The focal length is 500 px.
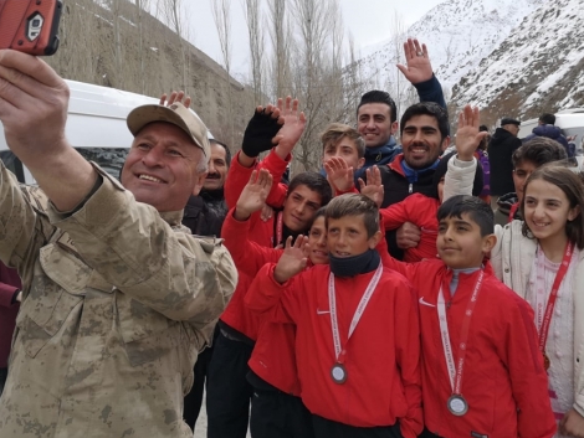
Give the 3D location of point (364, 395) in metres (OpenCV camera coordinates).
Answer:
(0.29, 0.69, 2.03)

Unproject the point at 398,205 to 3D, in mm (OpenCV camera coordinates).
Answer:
(585, -78, 2773)

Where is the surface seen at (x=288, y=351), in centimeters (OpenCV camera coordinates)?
(-1, 61, 237)

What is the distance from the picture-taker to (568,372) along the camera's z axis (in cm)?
211

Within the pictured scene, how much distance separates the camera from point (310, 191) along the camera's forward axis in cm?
265

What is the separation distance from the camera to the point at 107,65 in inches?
508

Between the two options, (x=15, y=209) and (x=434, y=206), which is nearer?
(x=15, y=209)

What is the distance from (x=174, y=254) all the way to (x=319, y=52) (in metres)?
17.4

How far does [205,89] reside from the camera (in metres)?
29.7

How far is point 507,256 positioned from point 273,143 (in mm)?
1307

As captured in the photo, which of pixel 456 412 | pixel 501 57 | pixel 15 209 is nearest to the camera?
pixel 15 209

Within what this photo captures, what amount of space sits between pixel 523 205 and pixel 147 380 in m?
1.82

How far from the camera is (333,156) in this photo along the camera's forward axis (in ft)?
9.40

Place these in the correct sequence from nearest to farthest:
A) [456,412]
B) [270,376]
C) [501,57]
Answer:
1. [456,412]
2. [270,376]
3. [501,57]

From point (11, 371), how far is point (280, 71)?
54.0ft

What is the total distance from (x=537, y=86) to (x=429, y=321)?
47131 mm

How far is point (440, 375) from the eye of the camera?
2052mm

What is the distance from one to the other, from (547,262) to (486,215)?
1.13ft

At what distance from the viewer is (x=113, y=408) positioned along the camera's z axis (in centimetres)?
122

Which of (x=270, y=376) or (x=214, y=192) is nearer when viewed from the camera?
(x=270, y=376)

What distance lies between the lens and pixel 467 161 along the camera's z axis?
8.03 ft

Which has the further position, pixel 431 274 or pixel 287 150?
pixel 287 150

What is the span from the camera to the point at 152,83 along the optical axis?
14.6 meters
